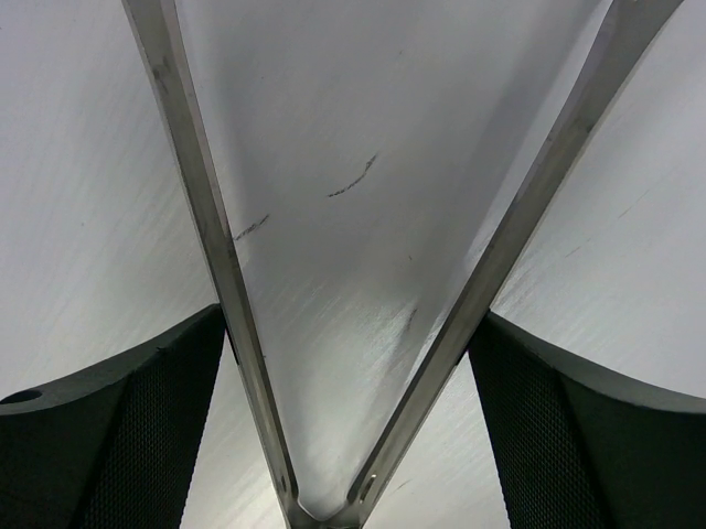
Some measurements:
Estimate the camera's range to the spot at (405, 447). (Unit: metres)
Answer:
about 0.174 m
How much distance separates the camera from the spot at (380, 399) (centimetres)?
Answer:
about 16.5 cm
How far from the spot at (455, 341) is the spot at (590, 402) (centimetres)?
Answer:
about 7.9 cm
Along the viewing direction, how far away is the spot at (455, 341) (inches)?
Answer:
about 6.1 in
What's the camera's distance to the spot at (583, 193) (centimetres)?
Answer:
about 13.4 cm
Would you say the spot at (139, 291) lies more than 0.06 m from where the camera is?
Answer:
yes
